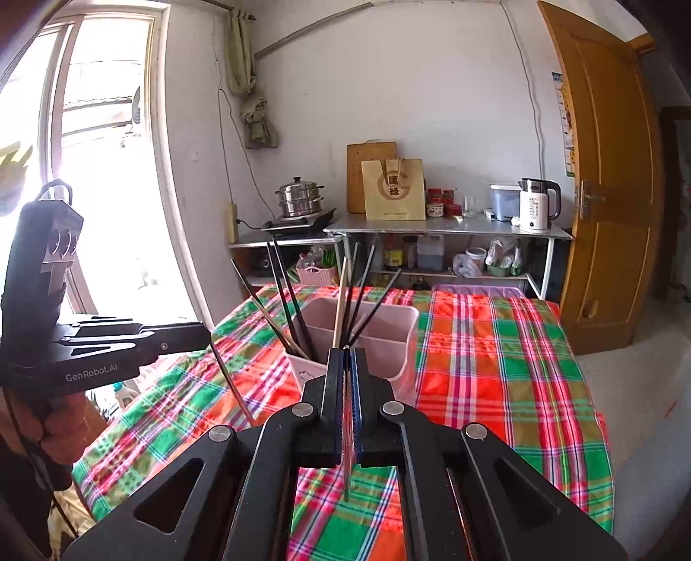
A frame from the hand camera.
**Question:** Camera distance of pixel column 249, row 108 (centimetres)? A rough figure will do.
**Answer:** 136

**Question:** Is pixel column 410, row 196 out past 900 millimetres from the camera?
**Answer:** yes

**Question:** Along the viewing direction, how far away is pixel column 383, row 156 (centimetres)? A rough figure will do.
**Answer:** 141

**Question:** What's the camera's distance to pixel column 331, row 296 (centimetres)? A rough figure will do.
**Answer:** 66

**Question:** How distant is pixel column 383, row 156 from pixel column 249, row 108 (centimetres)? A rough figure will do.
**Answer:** 94

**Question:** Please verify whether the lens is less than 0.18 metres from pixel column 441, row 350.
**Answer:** no

